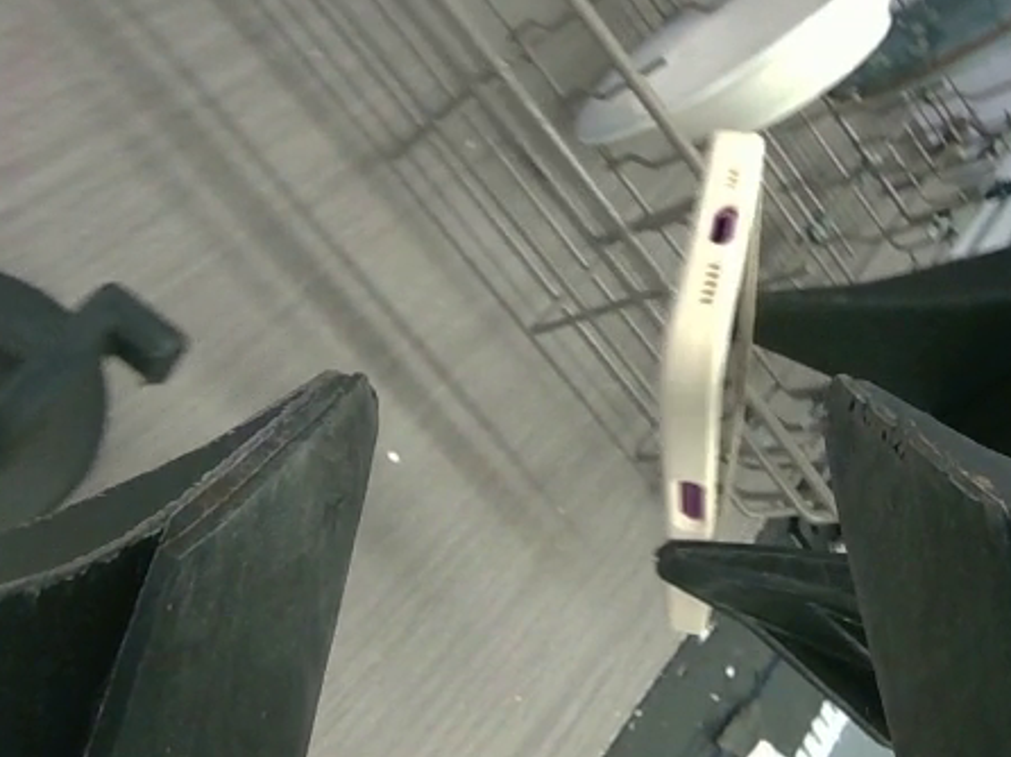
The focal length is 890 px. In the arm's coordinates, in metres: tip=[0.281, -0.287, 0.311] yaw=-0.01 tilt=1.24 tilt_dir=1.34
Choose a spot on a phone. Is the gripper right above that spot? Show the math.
Phone: at (708, 327)
Going straight down, the gripper lands at: (228, 487)
Error right in the picture: about 0.026 m
Error up in the picture: about 0.014 m
Picture right, in the arm's axes = (cos(yaw), sin(yaw)) = (cos(-0.01), sin(-0.01)) = (1.000, -0.010)
Picture up, in the arm's axes = (-sin(yaw), cos(yaw)) = (0.010, 1.000)
Move = error right * picture right + error up * picture up = 0.026 * (1.000, -0.010) + 0.014 * (0.010, 1.000) = (0.026, 0.014) m
New position = tip + move = (0.281, -0.287) + (0.026, 0.014) = (0.307, -0.273) m
Distance to move = sqrt(0.026^2 + 0.014^2) = 0.030 m
Lined up (within 0.02 m)? 0.030 >= 0.02, so no
